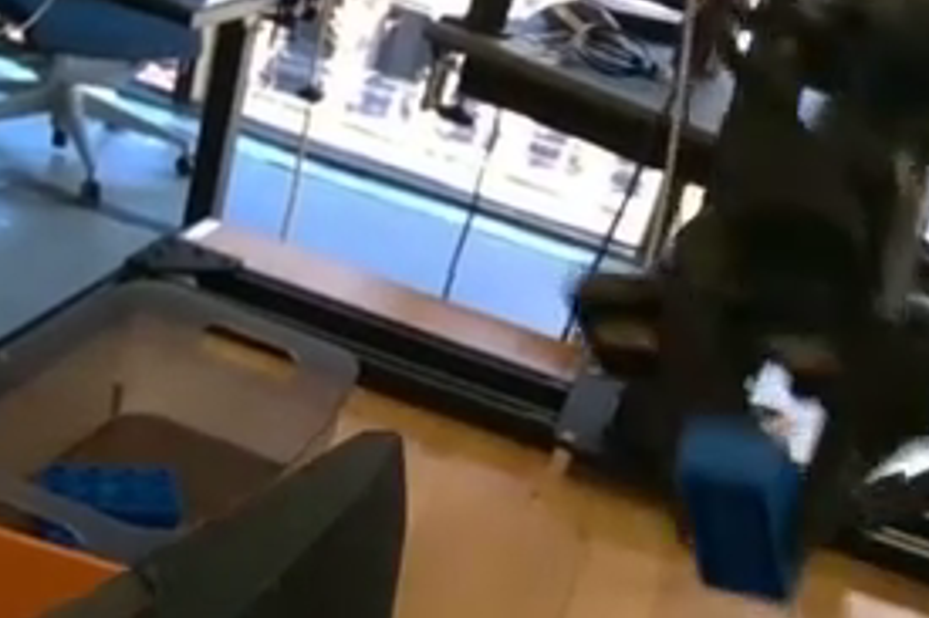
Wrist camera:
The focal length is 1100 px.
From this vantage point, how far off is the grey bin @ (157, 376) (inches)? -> roughly 25.0 in
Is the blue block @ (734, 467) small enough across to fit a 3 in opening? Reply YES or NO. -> YES
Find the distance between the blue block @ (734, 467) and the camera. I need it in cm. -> roughly 37.6 cm
